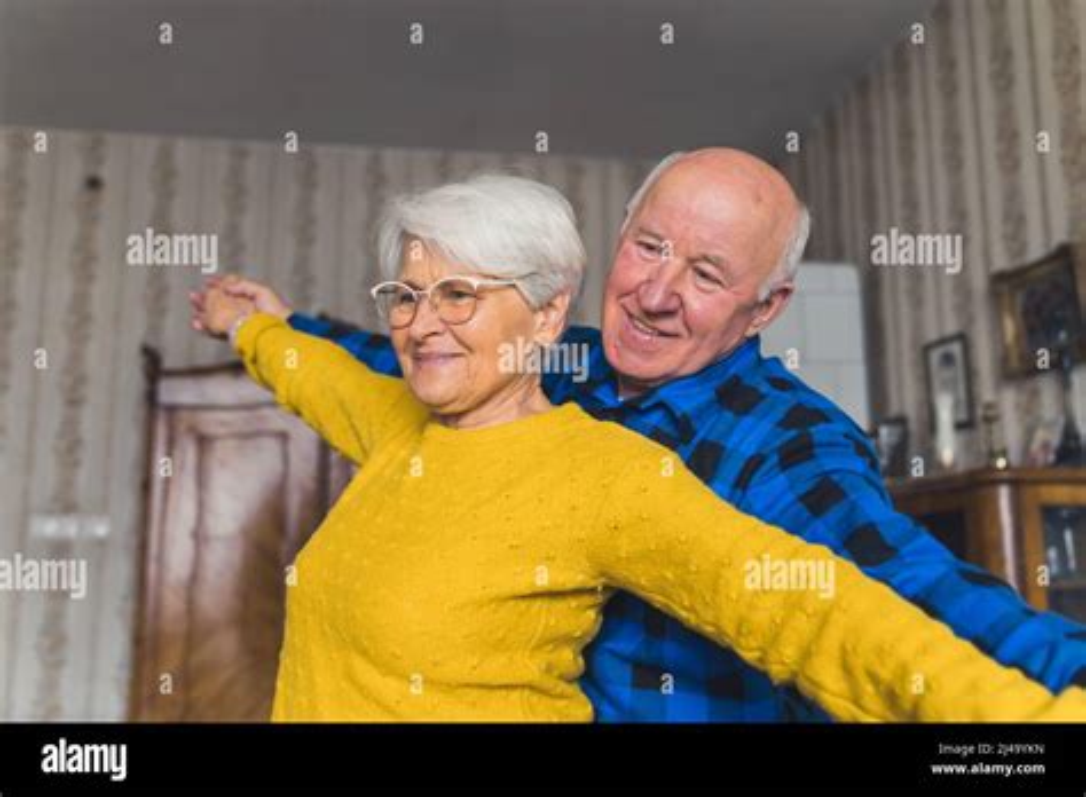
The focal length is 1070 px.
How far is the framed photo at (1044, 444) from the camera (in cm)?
186.9
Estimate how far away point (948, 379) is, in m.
2.230
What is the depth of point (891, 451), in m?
2.338
